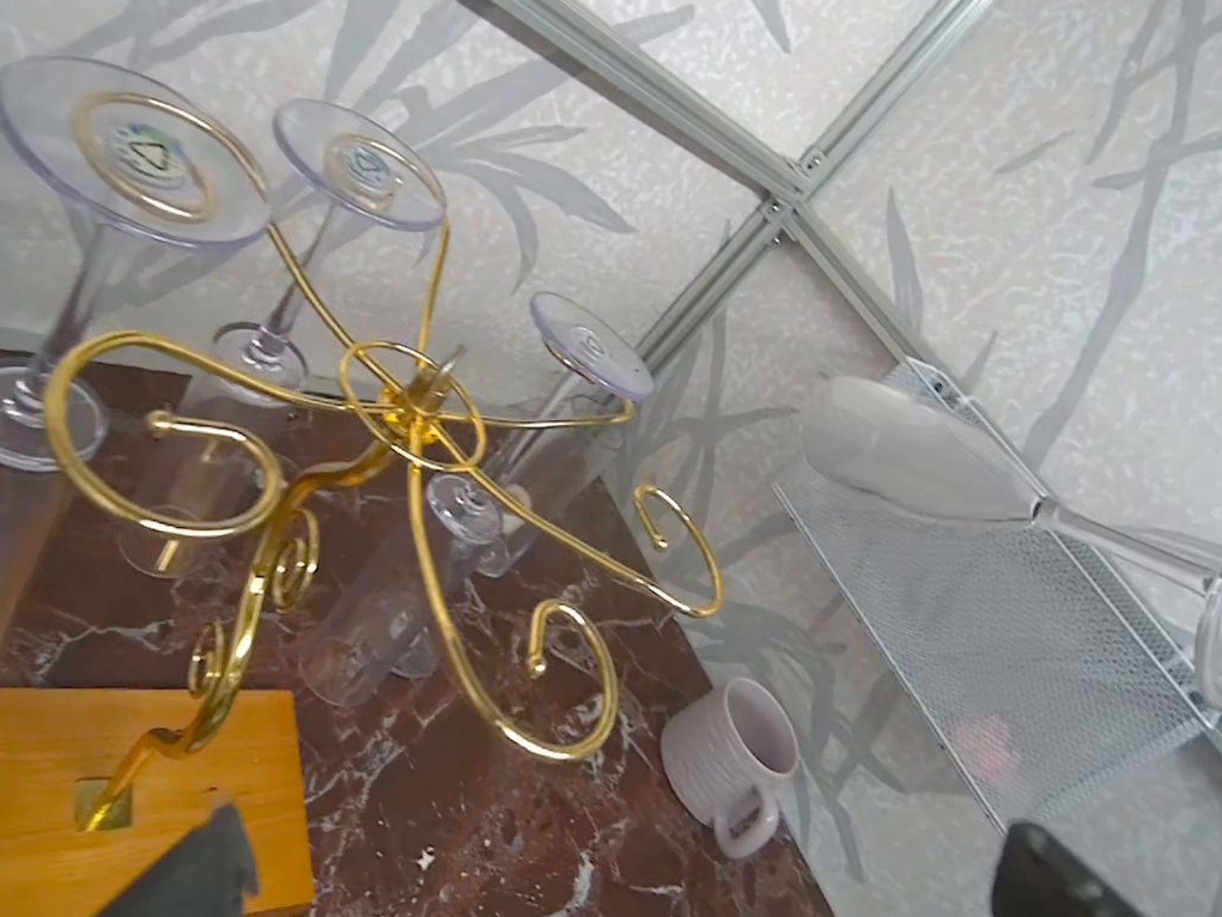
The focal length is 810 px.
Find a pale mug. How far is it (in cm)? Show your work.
Position in the image: (728, 746)
Edges: (684, 804), (794, 731)
Size in the image = √((794 - 684)² + (804 - 731)²) = 132 px
Real size ≈ 12.0 cm
Distance = focal length × real size / size in the image = 810 × 12.0 / 132 = 73.6 cm
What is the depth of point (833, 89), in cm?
85.7
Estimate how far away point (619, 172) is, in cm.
80.1
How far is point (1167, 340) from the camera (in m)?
0.71
